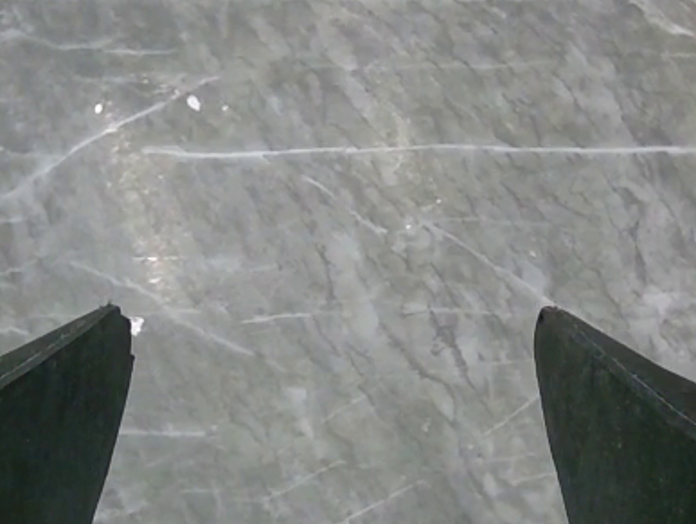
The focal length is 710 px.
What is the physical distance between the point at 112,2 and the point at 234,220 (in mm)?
126

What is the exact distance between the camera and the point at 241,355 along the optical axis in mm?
315

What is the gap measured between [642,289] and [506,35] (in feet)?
0.435

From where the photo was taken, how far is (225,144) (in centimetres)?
32.9

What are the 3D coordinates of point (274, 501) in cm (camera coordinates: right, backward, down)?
(-3.2, -30.6, 10.2)

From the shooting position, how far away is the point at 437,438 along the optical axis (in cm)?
30.6

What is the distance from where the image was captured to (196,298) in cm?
31.9

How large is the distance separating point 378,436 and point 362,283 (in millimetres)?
67

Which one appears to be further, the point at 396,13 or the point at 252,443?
the point at 396,13

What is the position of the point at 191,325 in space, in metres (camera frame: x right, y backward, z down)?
(-0.070, -0.318, 0.028)

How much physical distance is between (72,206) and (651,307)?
0.266 meters

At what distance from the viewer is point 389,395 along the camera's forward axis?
0.310 metres

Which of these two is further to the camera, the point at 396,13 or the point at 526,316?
the point at 396,13

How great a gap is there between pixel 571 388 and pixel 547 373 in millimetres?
16

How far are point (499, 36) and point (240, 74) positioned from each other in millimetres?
124

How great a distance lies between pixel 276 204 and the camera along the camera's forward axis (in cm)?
32.3

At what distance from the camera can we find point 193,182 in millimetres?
327

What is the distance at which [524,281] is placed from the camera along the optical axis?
31.3cm

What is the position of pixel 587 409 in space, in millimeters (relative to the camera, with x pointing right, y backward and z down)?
(38, -114, 24)

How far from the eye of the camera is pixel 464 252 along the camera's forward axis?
1.038 ft
